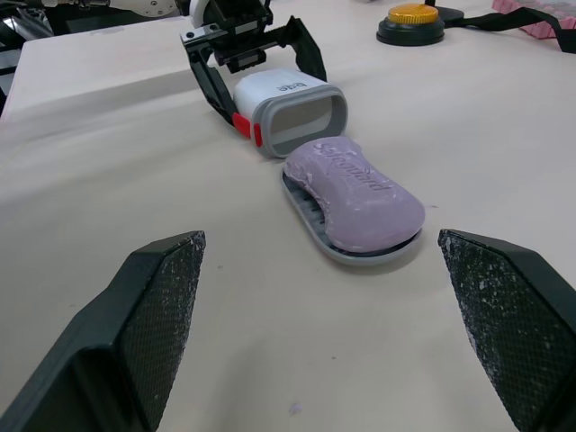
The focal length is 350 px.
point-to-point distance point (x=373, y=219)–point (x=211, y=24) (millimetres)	216
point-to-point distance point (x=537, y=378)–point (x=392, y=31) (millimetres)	459
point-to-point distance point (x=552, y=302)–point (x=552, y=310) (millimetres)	2
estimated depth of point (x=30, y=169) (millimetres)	274
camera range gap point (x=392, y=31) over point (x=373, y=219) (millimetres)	264
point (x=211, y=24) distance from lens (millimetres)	280
